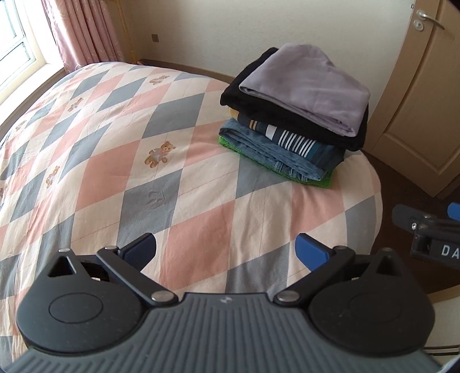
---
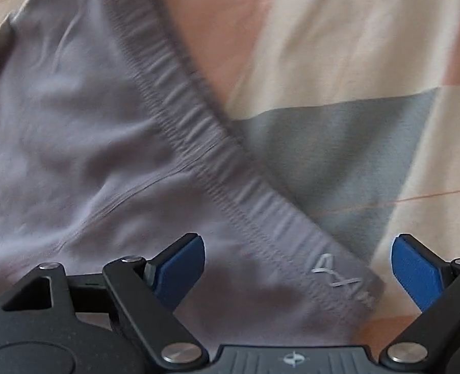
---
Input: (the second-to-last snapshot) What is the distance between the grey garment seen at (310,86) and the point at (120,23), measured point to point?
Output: 77.0 inches.
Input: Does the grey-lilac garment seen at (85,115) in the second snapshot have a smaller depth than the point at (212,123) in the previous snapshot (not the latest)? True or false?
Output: True.
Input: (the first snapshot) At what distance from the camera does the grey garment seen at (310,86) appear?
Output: 13.4 inches.
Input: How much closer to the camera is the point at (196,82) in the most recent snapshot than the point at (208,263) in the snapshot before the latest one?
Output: 5.3 inches.
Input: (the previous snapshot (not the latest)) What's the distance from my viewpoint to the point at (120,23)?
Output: 53.1 inches.
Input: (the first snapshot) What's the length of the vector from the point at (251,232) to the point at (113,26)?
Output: 79.8 inches.
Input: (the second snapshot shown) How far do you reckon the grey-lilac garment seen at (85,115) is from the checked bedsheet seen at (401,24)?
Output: 7.7 inches.
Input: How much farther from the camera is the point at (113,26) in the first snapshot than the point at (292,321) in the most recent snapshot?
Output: 44.9 inches.
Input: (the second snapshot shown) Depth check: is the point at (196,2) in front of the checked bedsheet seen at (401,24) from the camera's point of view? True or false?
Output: False.
